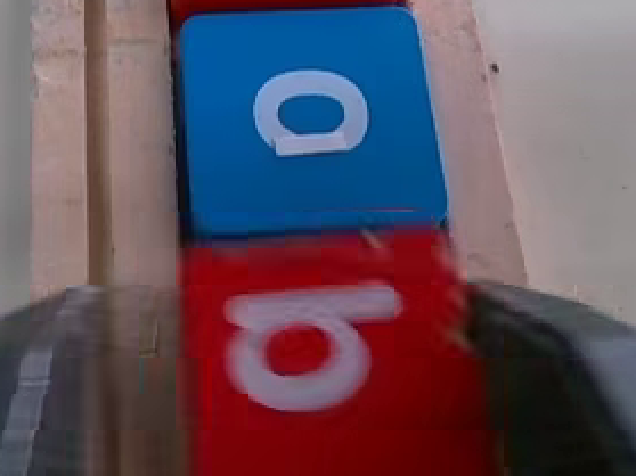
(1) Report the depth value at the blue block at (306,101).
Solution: Roughly 110 mm
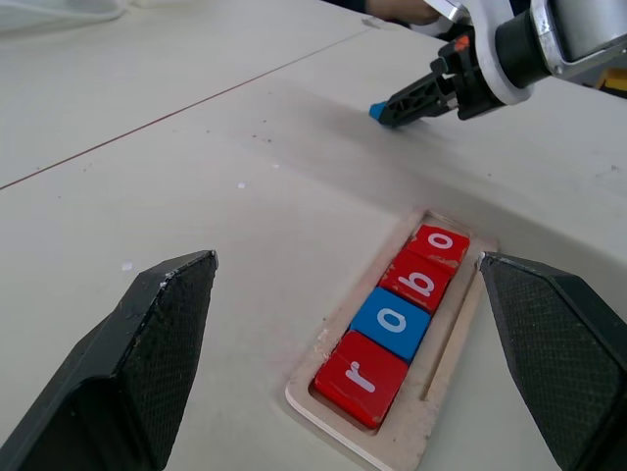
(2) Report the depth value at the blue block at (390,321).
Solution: Roughly 184 mm
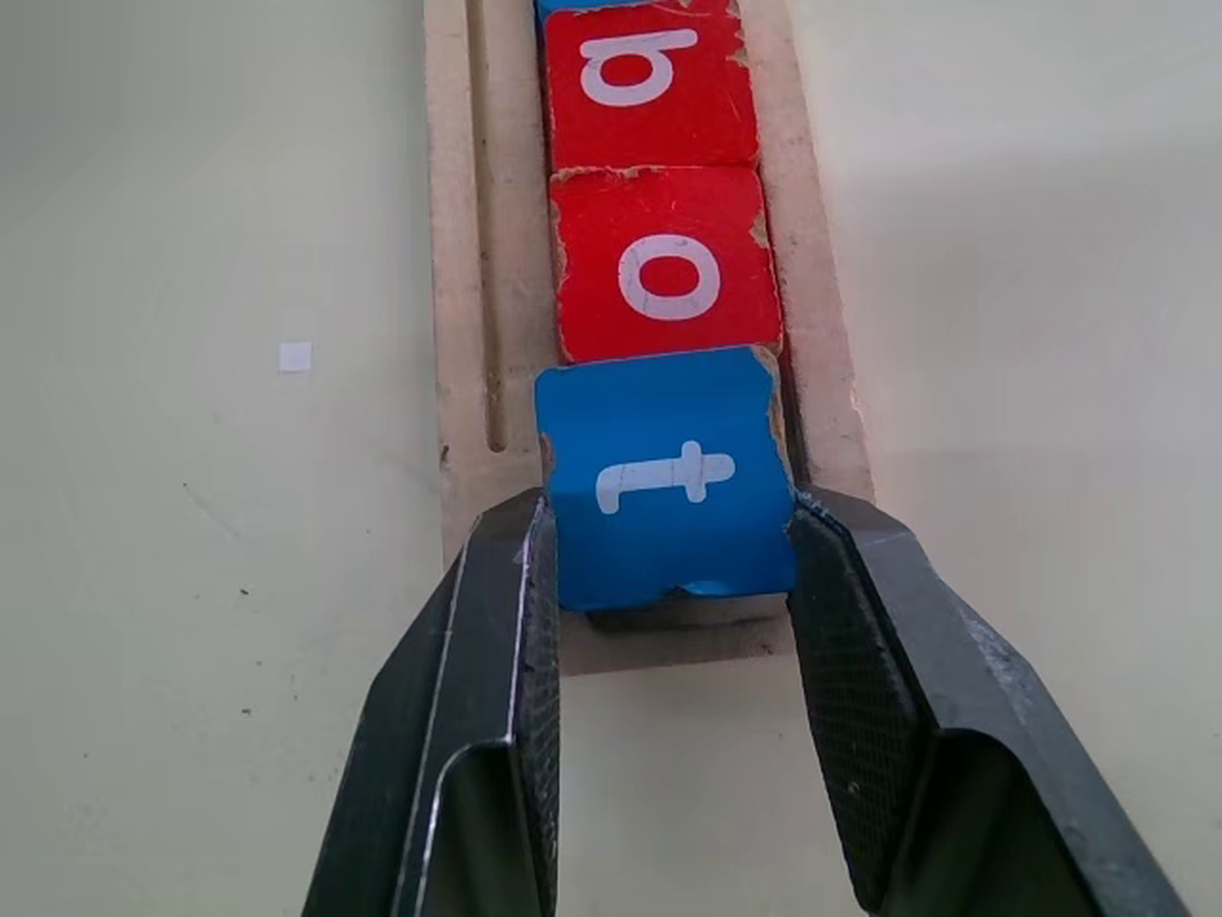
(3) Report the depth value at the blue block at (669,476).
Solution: Roughly 92 mm
